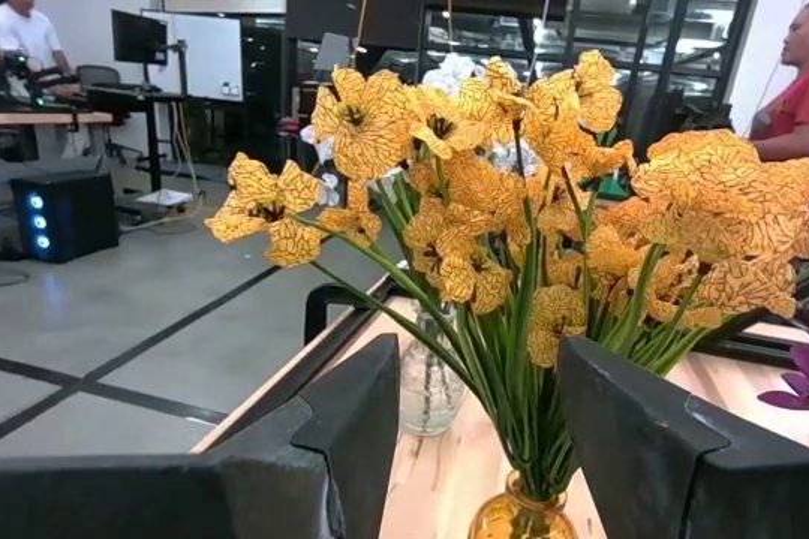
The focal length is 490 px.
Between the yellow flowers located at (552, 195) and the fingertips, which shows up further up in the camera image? the yellow flowers located at (552, 195)
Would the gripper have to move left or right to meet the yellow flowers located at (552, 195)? right
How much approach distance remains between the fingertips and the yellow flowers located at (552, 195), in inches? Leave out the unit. 2.9
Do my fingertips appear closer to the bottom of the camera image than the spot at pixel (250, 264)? yes
